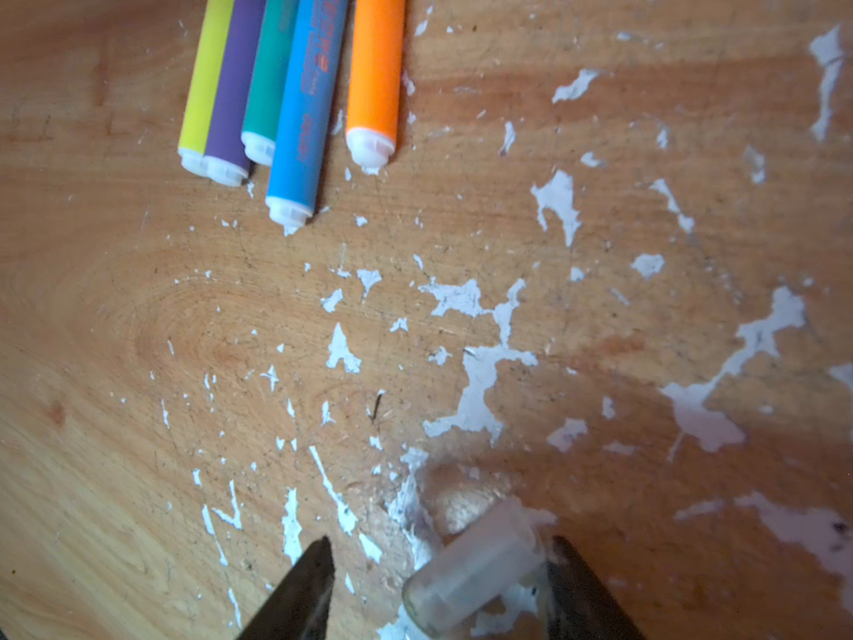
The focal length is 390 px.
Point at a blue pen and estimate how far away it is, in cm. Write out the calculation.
Position in the image: (319, 25)
Edges: (281, 108), (329, 115)
Span in the image = √((329 − 281)² + (115 − 108)²) = 49 px
Actual span ≈ 1.6 cm
Distance = focal length × actual span / span in the image = 390 × 1.6 / 49 = 12.7 cm
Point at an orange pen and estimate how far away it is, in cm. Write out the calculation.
Position in the image: (377, 70)
Edges: (350, 81), (401, 85)
Span in the image = √((401 − 350)² + (85 − 81)²) = 51 px
Actual span ≈ 1.6 cm
Distance = focal length × actual span / span in the image = 390 × 1.6 / 51 = 12.2 cm
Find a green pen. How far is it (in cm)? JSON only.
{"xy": [276, 34], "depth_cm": 13.7}
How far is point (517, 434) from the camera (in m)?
0.104
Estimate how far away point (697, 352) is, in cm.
8.9
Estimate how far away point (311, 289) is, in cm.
13.8
